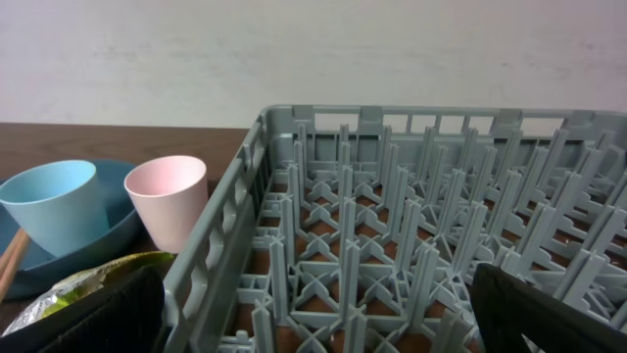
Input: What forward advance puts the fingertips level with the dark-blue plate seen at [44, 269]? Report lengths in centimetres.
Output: 13.0 centimetres
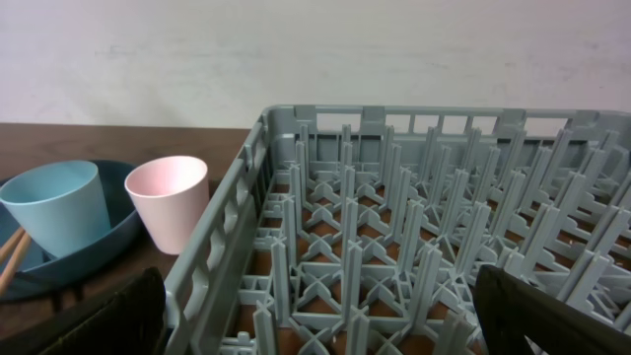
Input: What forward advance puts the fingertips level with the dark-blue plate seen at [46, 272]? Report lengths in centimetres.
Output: 13.2 centimetres
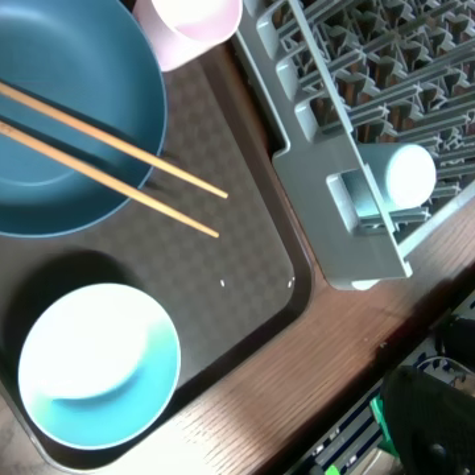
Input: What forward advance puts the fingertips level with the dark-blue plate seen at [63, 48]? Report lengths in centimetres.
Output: 31.0 centimetres
